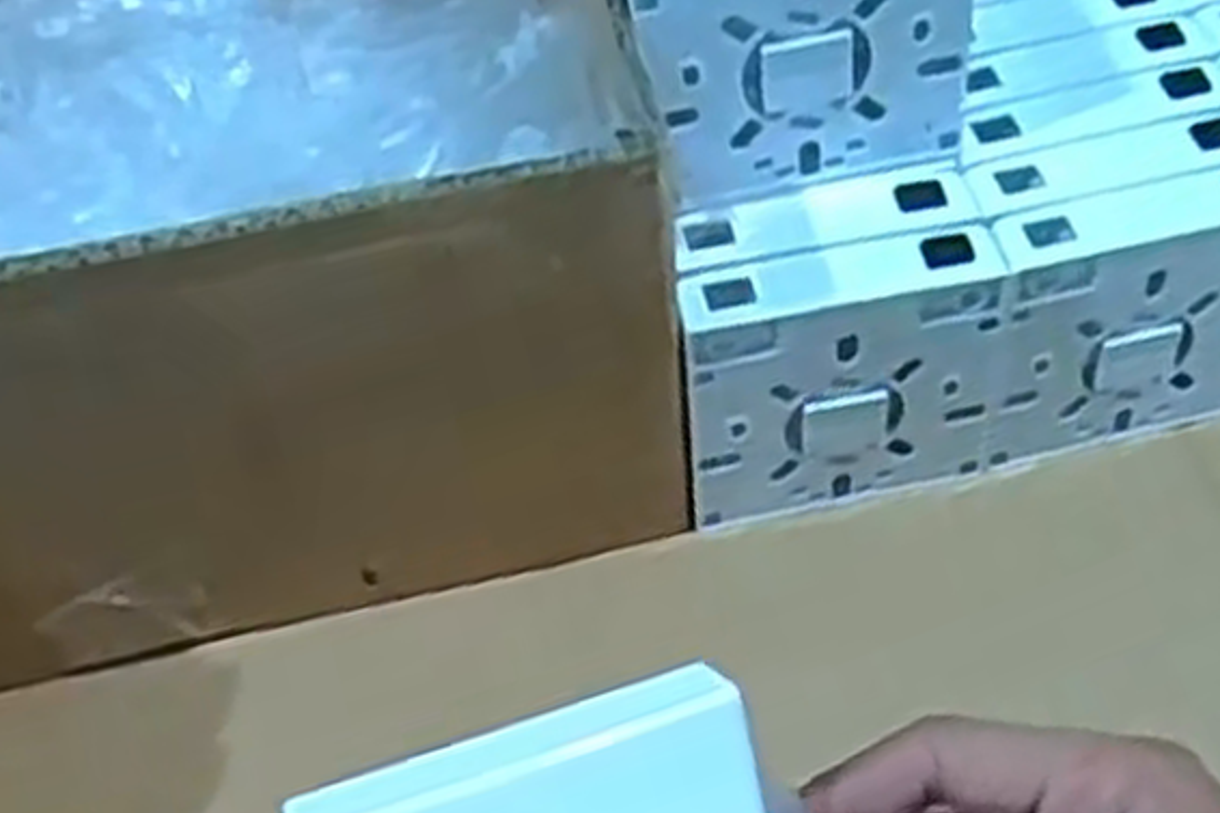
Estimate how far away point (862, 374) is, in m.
0.450
